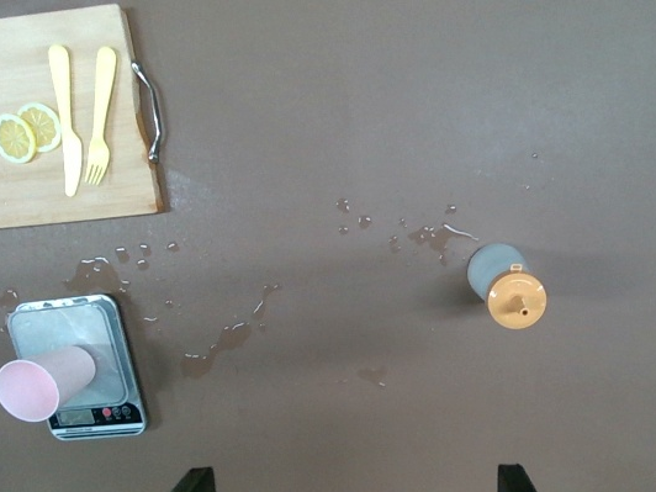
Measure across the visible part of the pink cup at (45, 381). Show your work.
True size ≈ 6.9 cm
Edges: (39, 355), (54, 412)
Apparent size = √((54 - 39)² + (412 - 355)²) = 59 px
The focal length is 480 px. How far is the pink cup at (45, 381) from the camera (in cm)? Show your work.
Distance from the camera = focal length × true size / apparent size = 480 × 6.9 / 59 = 56.1 cm
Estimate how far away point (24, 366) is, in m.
0.542
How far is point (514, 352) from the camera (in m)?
0.614
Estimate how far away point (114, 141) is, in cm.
58.0
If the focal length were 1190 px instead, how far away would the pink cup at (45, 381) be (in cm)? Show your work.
Distance from the camera = focal length × true size / apparent size = 1190 × 6.9 / 59 = 139.2 cm
